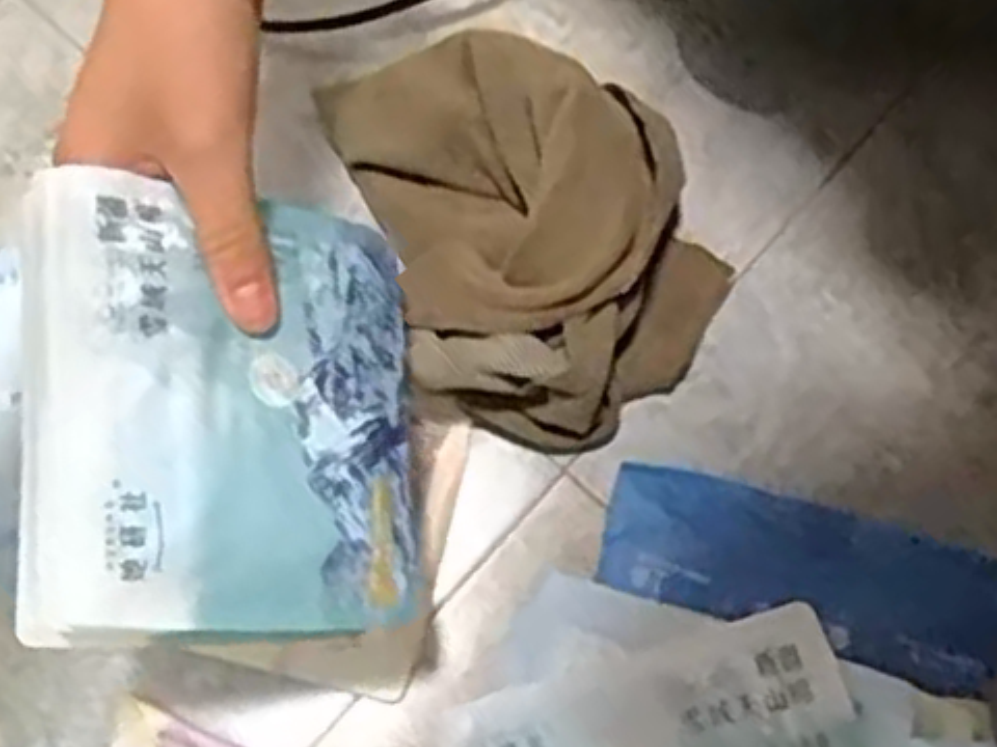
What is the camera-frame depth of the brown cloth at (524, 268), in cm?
48.2
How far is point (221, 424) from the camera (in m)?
0.381
